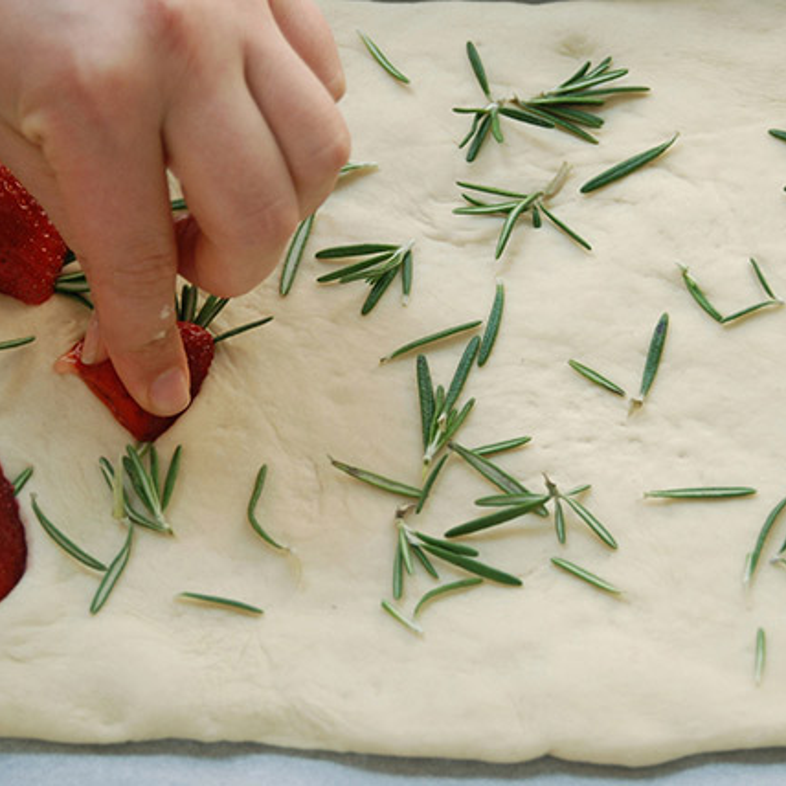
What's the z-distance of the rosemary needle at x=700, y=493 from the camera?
Somewhere near 361 millimetres.

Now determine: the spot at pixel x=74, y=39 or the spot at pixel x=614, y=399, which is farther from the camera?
Probably the spot at pixel x=614, y=399.

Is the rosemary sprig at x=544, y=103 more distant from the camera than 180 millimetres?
yes

